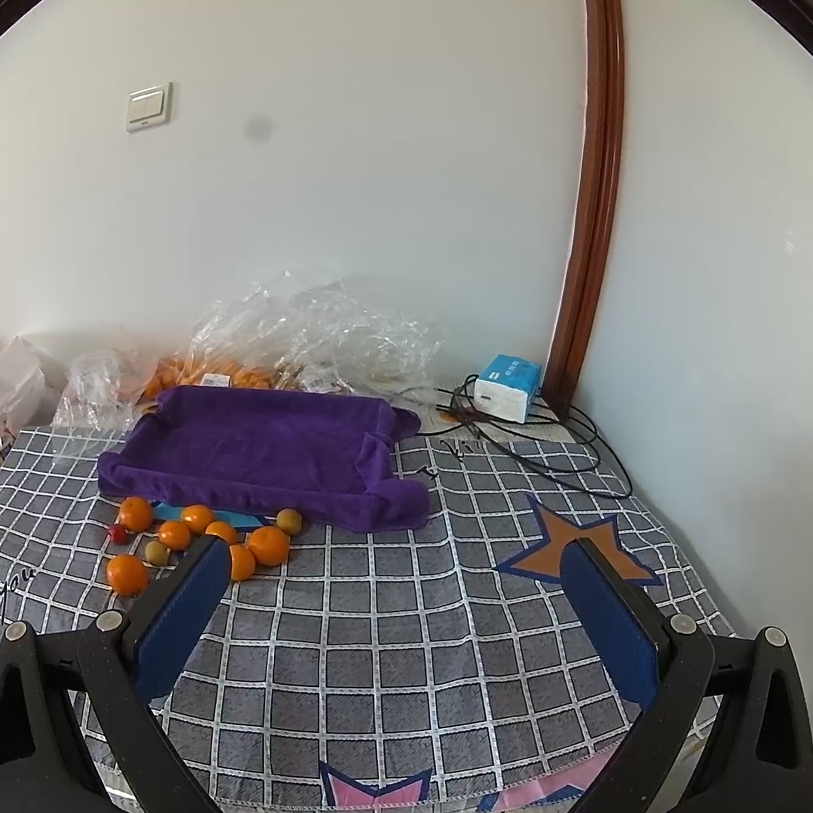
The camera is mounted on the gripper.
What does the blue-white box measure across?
3.7 inches
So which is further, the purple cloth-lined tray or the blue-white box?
Farther: the blue-white box
